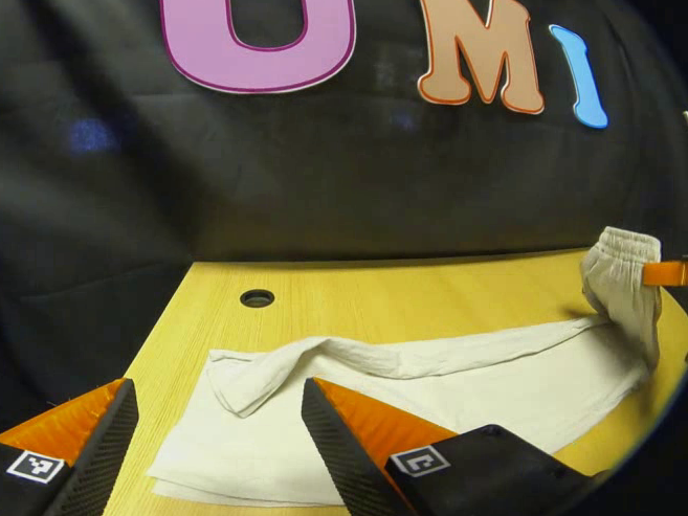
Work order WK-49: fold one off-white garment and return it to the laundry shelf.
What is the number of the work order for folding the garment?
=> The work order number is WK-49.
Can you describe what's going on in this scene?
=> A pale, off-white piece of clothing is spread on a yellow wood-grain table, with one end raised at the right beside an orange-tipped tool. The open black and orange jaws of a gripper reach in from the bottom of the view. Behind the table hangs a dark cloth decorated with big colorful letters.
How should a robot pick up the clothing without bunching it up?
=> Grasp it gently by the edges and lift slowly.
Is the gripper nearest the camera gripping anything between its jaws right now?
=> No, its jaws are open with nothing gripped between them.
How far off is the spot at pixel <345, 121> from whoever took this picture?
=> 17.8 inches
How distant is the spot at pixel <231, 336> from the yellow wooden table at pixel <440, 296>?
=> 12.9 inches
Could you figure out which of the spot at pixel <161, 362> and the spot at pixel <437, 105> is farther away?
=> the spot at pixel <437, 105>
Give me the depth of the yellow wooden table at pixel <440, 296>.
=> 20.9 inches
